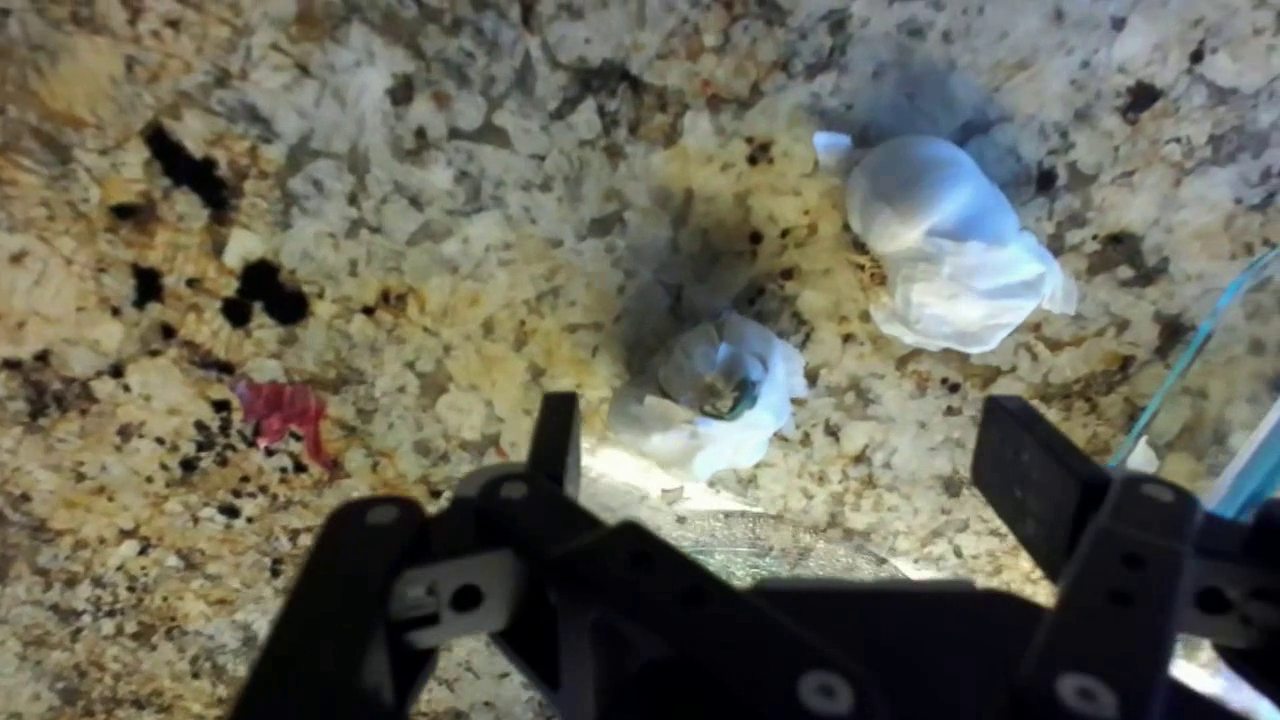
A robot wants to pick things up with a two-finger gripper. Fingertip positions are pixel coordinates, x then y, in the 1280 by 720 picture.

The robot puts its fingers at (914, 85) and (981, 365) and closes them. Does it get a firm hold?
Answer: Yes

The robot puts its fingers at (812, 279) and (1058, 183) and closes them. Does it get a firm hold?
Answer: Yes

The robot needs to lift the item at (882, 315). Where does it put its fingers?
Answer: [[812, 276], [1035, 169]]

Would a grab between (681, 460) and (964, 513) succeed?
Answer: No

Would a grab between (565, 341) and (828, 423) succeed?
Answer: Yes

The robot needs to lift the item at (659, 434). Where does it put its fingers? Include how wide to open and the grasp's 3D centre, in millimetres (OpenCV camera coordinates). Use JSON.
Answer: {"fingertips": [[664, 295], [750, 469]], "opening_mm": 62, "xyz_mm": [19, 7, 214]}

